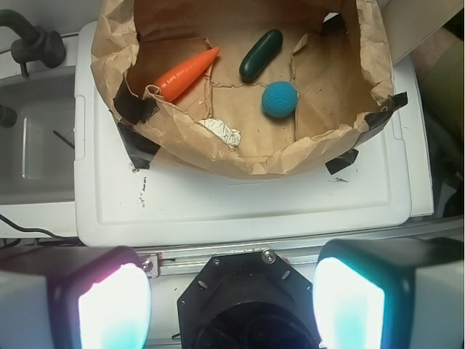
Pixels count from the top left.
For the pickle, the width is 27 mm.
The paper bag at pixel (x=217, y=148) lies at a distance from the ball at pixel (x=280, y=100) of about 139 mm.
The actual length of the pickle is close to 75 mm.
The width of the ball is 40 mm.
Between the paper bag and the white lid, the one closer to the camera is the paper bag.
